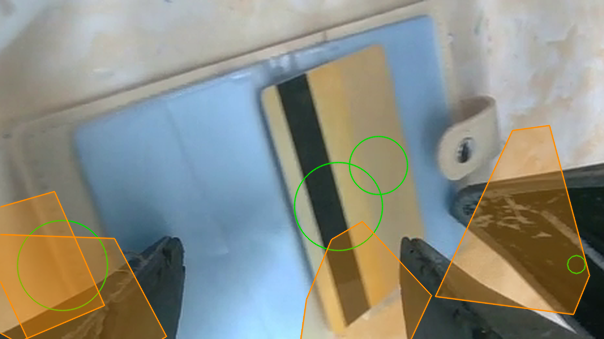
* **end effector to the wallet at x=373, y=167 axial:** 4.8 cm.
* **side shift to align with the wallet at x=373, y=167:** Right 2.9 cm.
